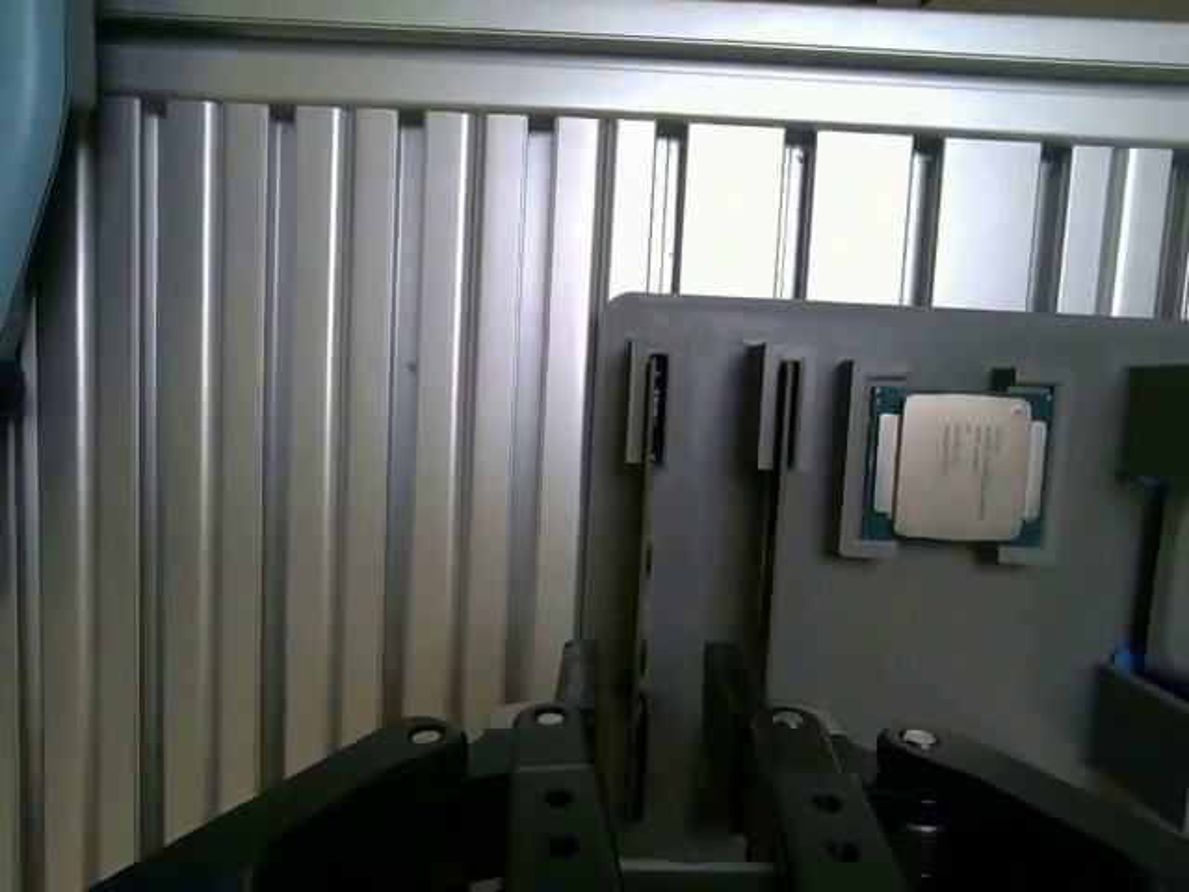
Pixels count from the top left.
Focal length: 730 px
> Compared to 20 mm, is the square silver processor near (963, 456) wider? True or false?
True
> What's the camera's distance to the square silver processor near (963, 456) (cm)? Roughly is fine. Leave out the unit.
21
